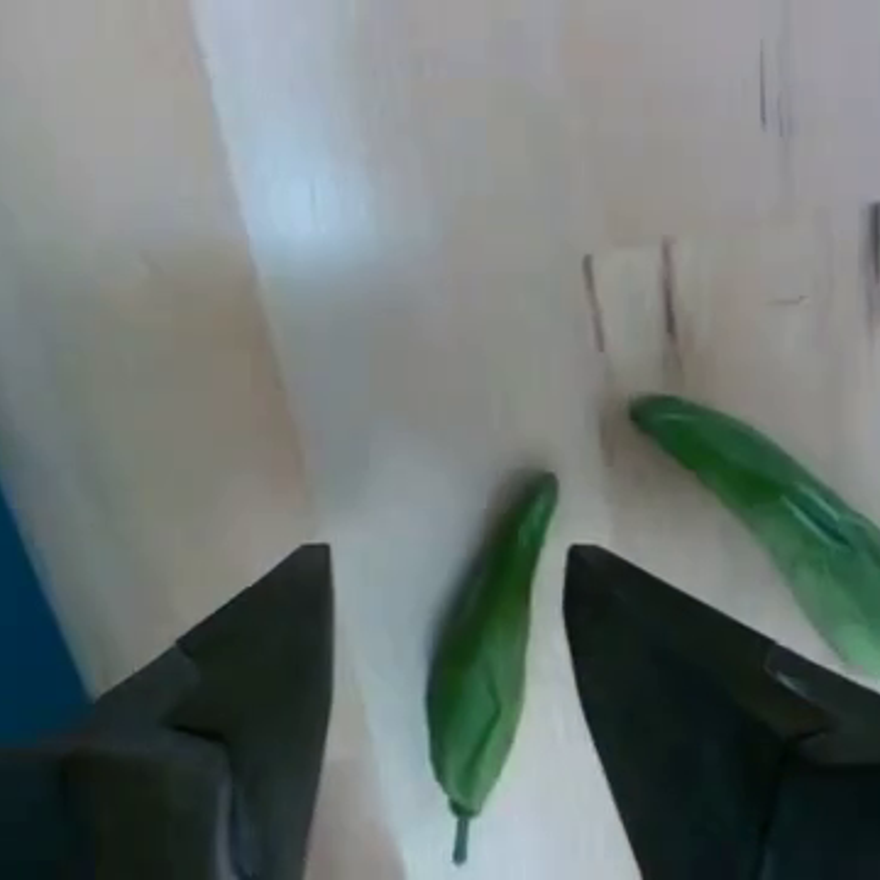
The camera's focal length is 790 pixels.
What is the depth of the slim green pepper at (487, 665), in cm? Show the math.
Real size ≈ 1.4 cm
Edge pixels: (434, 657), (523, 672)
Size in pixels = sqrt((523 - 434)^2 + (672 - 657)^2) = 90 px
Distance = focal length * real size / size in pixels = 790 * 1.4 / 90 = 12.3 cm
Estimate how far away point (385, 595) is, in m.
0.125
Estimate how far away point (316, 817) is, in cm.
14.2
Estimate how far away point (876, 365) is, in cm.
10.6
